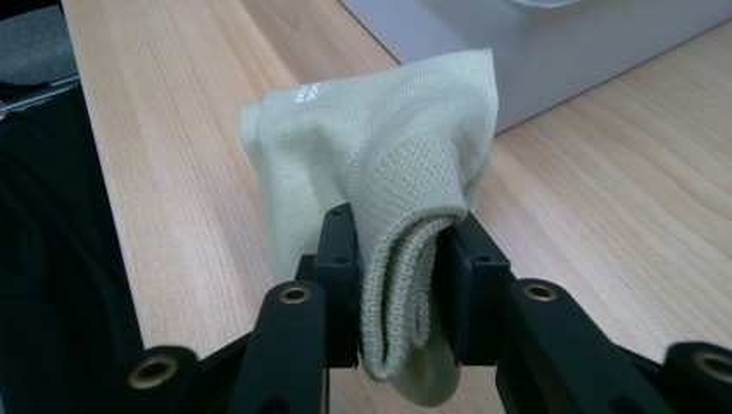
1. From the viewpoint of this shot, is the folded pale-green knitted sock at (389, 164) under 5.3 centimeters away? Return a boolean.
False
2. What's the depth to pixel (225, 288)?
About 14.8 centimeters
3. How far does the camera sit from pixel (168, 130)?
About 19.0 centimeters
4. which one is more distant pixel (511, 392) or pixel (423, 71)
Pixel (423, 71)
5. At what distance from the camera does pixel (408, 376) appear?
About 8.8 centimeters
6. Depth to pixel (466, 295), please.
About 7.3 centimeters
